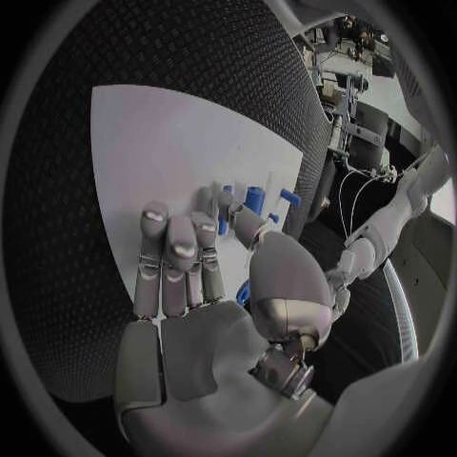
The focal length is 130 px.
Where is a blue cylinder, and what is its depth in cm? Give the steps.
Pixel: (256, 195)
Edges: (245, 197), (263, 202)
Span in pixels = sqrt((263 - 245)^2 + (202 - 197)^2) = 19 px
Actual span: about 2.3 cm
Distance = focal length * actual span / span in pixels = 130 * 2.3 / 19 = 15.7 cm
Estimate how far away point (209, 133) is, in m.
0.109
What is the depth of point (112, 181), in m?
0.071
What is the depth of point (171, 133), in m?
0.088
